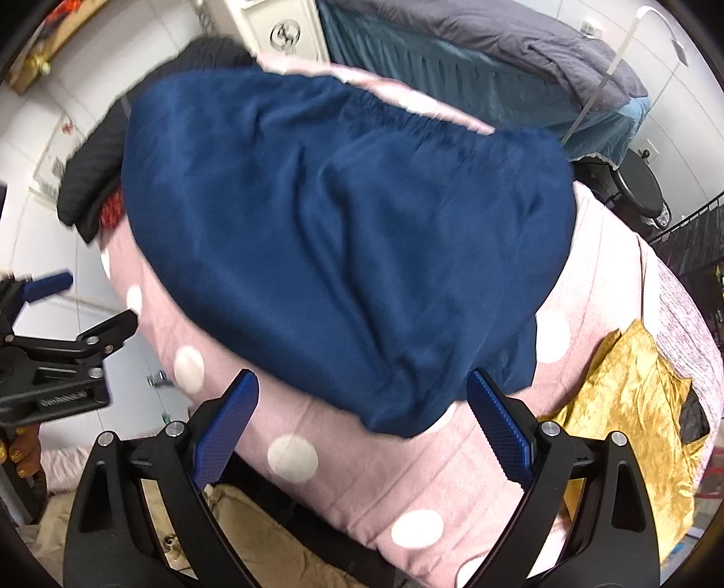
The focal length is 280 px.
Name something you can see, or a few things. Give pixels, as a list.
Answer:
- gold cloth (623, 397)
- grey bed (475, 41)

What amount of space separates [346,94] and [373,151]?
114 mm

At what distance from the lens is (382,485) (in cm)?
29.2

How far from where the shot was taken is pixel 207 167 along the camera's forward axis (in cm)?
15.2

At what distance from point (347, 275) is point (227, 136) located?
5.72 inches

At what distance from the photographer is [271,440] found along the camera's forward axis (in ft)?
1.04

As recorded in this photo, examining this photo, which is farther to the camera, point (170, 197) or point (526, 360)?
point (526, 360)

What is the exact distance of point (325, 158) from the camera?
21.9 centimetres

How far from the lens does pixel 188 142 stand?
0.15 metres

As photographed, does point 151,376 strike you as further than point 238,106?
Yes

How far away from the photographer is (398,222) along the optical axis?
0.15 m

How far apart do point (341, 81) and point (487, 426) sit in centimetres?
34.8

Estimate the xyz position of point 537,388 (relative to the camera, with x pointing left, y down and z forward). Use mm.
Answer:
(-234, 122, 302)

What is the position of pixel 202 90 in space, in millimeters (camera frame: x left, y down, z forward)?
(138, -179, 165)

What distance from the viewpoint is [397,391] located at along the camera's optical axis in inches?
5.30

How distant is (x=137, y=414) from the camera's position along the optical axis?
594 millimetres

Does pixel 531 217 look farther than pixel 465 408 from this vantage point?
No

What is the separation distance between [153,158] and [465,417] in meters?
0.41
